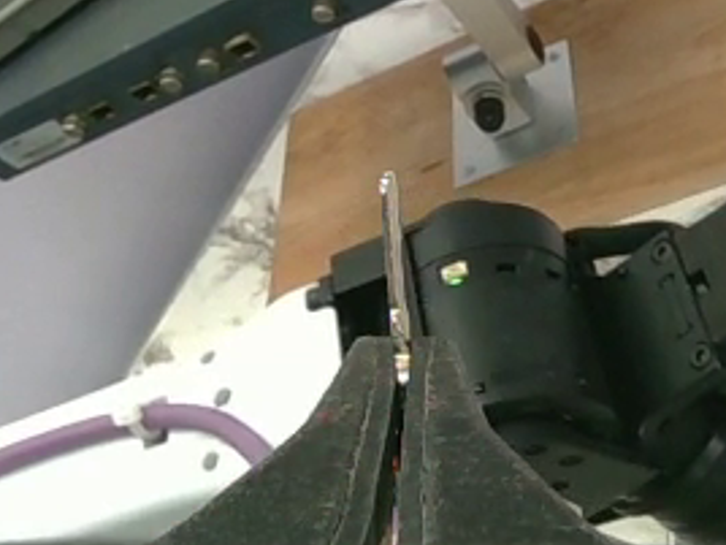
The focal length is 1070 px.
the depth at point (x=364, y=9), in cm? Around 48.0 cm
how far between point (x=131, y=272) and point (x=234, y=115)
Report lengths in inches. Around 6.8 in
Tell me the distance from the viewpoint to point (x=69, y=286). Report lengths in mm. Around 916 mm
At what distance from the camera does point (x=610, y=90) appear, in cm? Around 72.7 cm
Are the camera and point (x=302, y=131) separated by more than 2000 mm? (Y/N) N
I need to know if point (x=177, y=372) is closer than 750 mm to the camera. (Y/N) Y
